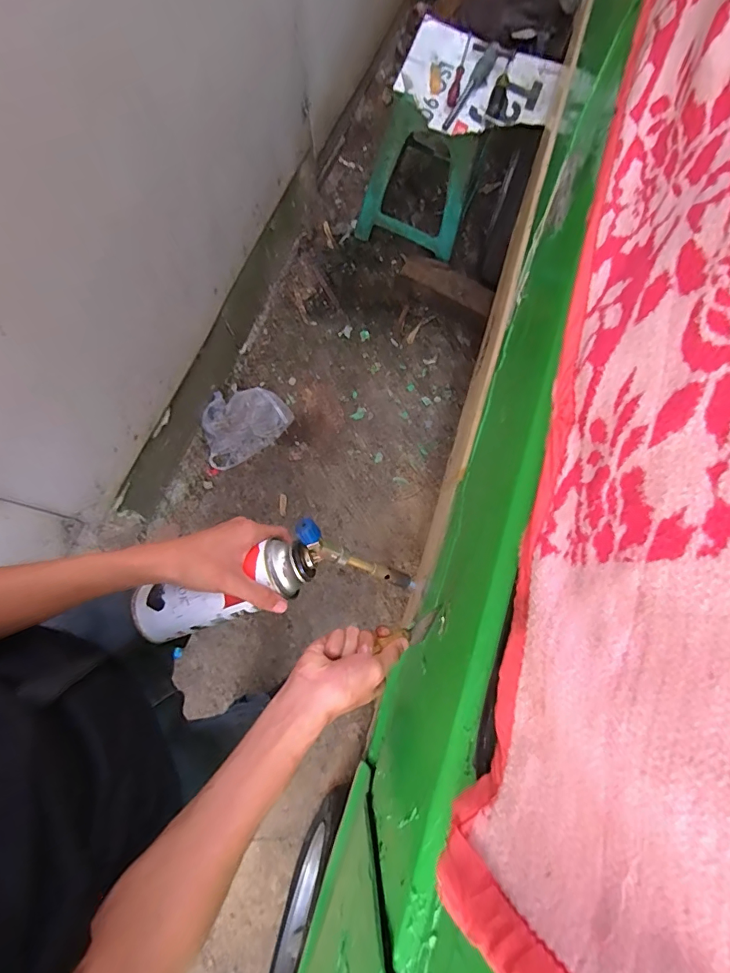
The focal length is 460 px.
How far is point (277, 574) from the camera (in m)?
0.42
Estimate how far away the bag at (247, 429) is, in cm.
136.0
